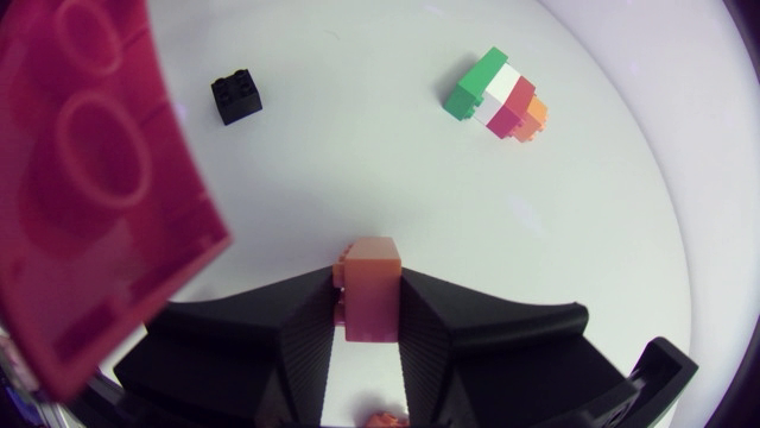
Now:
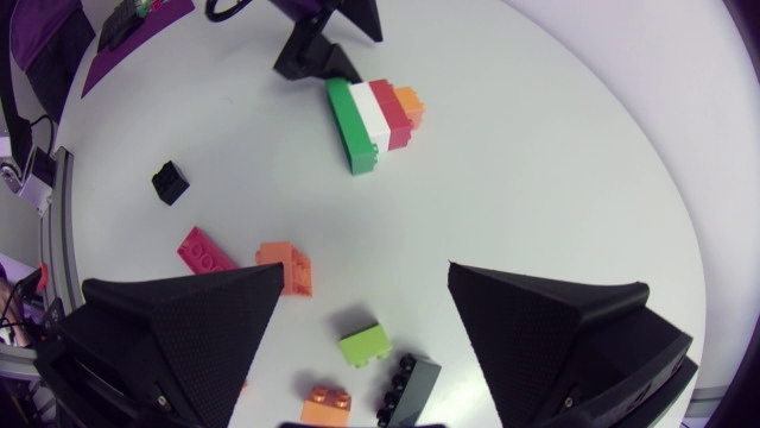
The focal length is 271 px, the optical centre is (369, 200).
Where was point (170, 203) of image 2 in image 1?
[227, 122]
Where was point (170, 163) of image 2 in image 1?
[246, 72]
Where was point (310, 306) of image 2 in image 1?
hidden
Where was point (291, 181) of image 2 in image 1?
[407, 150]
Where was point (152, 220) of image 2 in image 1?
[191, 137]
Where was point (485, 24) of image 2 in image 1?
[579, 71]
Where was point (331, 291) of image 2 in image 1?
hidden
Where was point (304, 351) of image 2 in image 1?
[380, 366]
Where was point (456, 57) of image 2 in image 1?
[561, 92]
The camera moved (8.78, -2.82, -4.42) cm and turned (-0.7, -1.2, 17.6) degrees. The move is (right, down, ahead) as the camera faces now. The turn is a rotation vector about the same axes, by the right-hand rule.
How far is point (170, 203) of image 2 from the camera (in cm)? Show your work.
Same point in image 1: (227, 122)
Lens distortion: too large to triangulate
Depth ≈ 21.8 cm
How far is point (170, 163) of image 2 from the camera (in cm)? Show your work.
Same point in image 1: (246, 72)
Lens distortion: too large to triangulate
Depth ≈ 21.6 cm
